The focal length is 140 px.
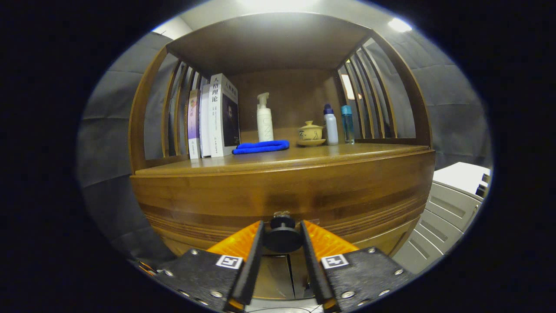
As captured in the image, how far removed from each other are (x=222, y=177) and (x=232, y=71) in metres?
0.52

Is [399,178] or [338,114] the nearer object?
[399,178]

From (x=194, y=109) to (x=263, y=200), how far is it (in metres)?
0.36

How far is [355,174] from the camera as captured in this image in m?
0.14

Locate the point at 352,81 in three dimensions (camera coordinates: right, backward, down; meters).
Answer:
(0.235, -0.356, -0.306)

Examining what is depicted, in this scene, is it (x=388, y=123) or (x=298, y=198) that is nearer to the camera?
(x=298, y=198)

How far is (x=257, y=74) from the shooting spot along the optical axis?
45.6 centimetres

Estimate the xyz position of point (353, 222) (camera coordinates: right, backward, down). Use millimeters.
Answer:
(93, -152, 89)

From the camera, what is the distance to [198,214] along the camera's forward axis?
0.15 metres

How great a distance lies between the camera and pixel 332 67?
0.42 m

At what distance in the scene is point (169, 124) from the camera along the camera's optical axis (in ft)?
0.86

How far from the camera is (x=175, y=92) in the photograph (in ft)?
0.84

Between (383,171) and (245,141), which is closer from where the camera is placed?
(383,171)

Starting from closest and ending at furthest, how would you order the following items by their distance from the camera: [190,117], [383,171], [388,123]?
1. [383,171]
2. [388,123]
3. [190,117]

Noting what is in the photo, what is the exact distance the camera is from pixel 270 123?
389mm

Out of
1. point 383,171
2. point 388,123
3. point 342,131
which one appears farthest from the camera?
point 342,131

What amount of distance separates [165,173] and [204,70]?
46.0 cm

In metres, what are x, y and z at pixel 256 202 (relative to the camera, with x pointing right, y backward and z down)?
(-0.027, -0.151, 0.051)

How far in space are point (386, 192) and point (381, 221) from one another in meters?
0.05

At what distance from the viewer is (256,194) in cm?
15.0

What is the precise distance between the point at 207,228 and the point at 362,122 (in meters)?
0.49

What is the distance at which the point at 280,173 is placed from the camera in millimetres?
147

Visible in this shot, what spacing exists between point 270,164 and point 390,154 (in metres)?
0.15
